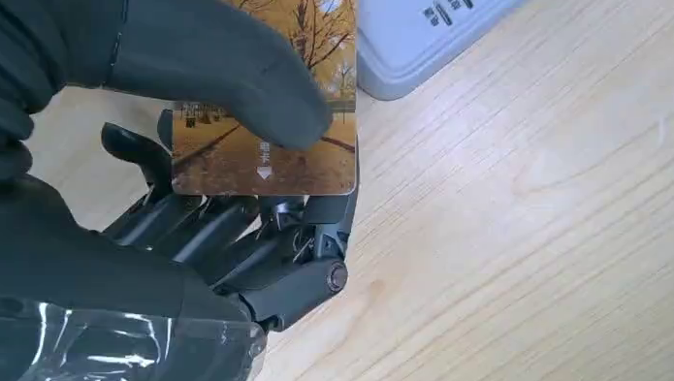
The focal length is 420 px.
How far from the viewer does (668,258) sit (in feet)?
0.660

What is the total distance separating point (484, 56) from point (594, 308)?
0.141 m

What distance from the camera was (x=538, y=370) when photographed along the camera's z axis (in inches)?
8.89

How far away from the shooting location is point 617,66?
0.159 metres

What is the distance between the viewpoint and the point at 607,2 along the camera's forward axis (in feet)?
0.487

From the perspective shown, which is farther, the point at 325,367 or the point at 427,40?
the point at 325,367

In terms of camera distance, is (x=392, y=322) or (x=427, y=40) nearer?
(x=427, y=40)

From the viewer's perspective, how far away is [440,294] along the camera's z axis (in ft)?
0.648

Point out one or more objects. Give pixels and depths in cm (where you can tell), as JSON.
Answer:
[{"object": "card", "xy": [237, 161]}, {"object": "sensor", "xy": [448, 8], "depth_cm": 12.2}]

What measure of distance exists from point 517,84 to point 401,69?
0.194ft

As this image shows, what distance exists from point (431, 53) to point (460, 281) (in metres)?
0.113

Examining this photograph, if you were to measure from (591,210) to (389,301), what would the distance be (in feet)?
0.316

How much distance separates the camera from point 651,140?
0.173m

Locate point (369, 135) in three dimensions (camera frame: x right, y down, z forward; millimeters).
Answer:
(12, -21, 160)

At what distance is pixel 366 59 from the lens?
0.123 m

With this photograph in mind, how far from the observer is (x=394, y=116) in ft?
0.519

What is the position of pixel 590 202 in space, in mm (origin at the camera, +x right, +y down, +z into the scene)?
(108, 5, 183)
